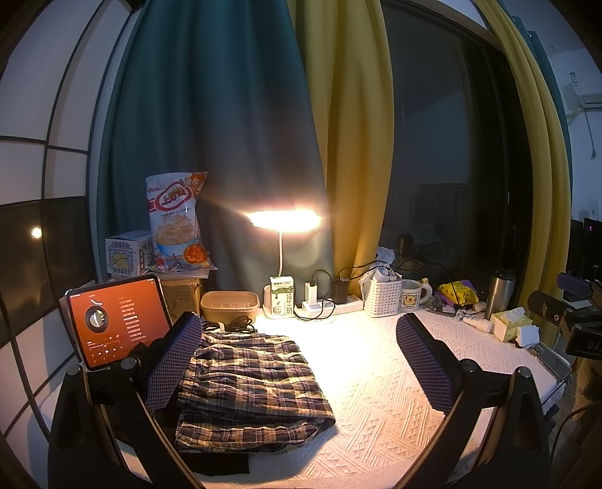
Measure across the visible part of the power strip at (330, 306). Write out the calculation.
Physical size ≈ 21.1 cm
Edges: (295, 311), (363, 302)
Apparent size = √((363 - 295)² + (311 - 302)²) = 69 px
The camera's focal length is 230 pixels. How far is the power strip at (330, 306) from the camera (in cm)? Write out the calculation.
Distance from the camera = focal length × physical size / apparent size = 230 × 21.1 / 69 = 70.3 cm
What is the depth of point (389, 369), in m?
0.420
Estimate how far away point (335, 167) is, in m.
0.622
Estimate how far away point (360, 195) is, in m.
0.628
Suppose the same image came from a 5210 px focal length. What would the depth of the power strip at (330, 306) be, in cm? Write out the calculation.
Distance from the camera = focal length × physical size / apparent size = 5210 × 21.1 / 69 = 1593.2 cm
